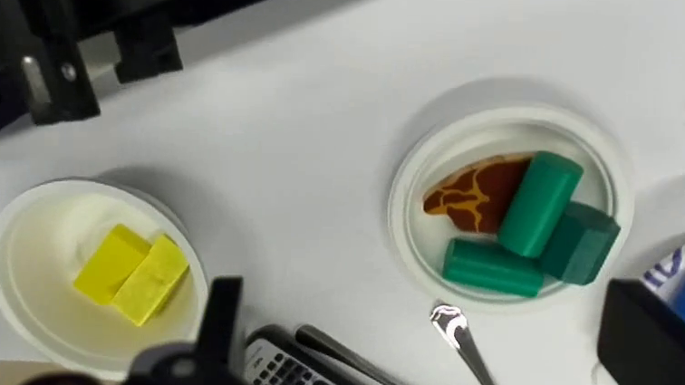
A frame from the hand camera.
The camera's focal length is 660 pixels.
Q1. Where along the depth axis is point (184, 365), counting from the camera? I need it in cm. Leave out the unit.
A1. 11.2

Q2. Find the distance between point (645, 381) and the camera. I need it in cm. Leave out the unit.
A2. 14.3

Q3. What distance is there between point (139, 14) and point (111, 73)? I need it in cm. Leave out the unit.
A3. 16.9

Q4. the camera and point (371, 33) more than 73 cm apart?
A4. No

